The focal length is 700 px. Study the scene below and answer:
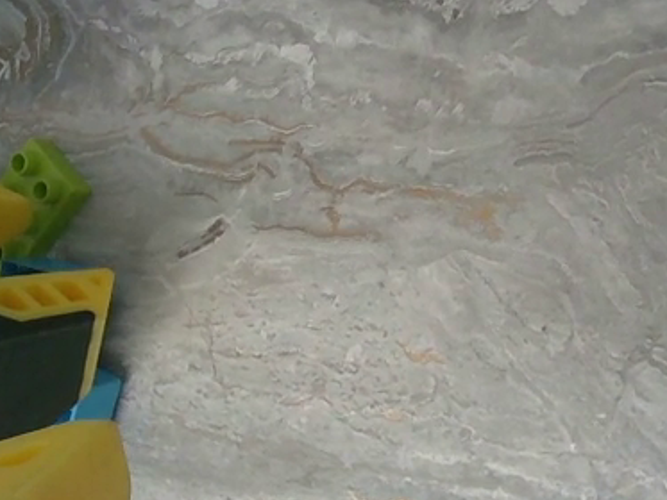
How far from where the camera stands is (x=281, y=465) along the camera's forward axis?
24.5 cm

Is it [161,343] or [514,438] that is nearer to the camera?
[514,438]

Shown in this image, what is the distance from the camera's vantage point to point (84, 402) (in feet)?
0.846

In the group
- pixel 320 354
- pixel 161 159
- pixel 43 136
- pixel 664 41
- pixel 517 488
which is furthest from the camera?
pixel 43 136

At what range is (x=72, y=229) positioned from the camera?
0.285m

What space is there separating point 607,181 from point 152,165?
0.537 ft

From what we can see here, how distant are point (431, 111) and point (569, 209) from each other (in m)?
0.053

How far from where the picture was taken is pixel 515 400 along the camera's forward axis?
0.682ft

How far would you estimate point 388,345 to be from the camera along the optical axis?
226 mm

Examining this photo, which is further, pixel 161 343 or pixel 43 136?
pixel 43 136

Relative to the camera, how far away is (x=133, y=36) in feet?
0.888

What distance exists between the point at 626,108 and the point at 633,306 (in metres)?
0.057

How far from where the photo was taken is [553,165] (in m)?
0.200

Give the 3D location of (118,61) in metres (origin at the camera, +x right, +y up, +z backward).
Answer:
(-0.082, 0.073, -0.274)

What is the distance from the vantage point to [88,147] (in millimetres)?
281

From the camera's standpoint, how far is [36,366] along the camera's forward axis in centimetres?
20.8

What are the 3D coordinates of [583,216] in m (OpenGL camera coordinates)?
(0.073, 0.010, -0.197)

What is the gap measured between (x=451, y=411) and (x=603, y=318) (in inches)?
2.16

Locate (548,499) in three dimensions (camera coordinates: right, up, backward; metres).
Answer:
(0.063, -0.073, -0.204)

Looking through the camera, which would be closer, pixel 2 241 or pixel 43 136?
pixel 2 241

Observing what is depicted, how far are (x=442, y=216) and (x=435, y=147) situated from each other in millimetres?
22

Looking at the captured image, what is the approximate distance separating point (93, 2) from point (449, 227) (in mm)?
172

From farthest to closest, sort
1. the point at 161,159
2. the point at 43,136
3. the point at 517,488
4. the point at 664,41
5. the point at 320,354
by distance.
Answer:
1. the point at 43,136
2. the point at 161,159
3. the point at 320,354
4. the point at 517,488
5. the point at 664,41
